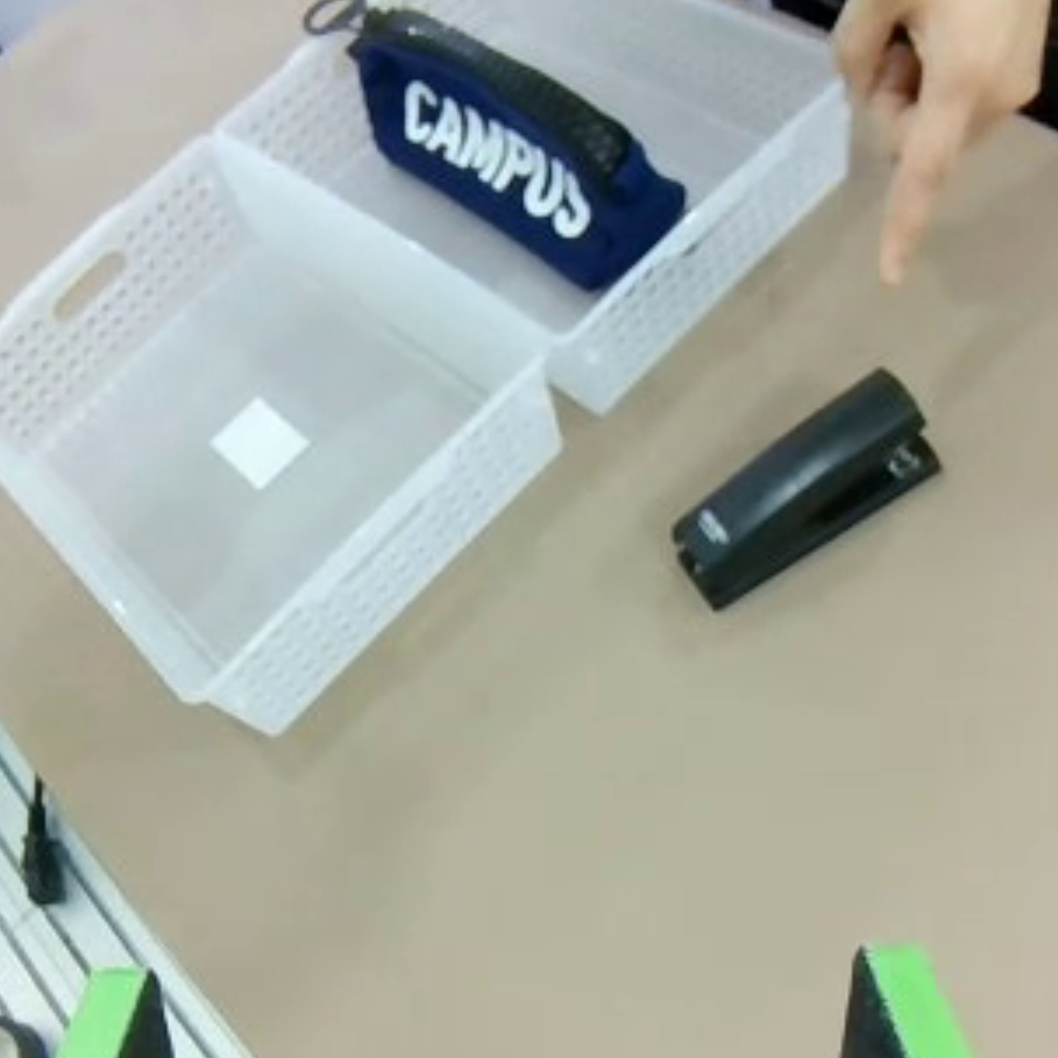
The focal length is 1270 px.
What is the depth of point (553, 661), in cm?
54.2
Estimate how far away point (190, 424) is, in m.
0.669
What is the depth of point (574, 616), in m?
0.549
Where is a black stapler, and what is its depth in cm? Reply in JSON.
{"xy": [857, 455], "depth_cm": 49.2}
